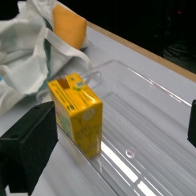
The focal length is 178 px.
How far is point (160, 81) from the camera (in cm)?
41.2
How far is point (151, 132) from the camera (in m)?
0.304
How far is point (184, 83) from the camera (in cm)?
40.7
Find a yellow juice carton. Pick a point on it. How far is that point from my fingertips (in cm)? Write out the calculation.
Where the fingertips would meet: pixel (121, 108), depth: about 11.2 cm
Yellow juice carton: pixel (78, 113), depth: about 18.4 cm
Ahead = object depth - fingertip depth = 18.4 - 11.2 = 7.2 cm
Right of the fingertips: about -3.9 cm
Down from the fingertips: about 0.9 cm
Total distance = sqrt(ahead^2 + right^2 + down^2) = sqrt(7.2^2 + (-3.9)^2 + 0.9^2) = 8.2 cm
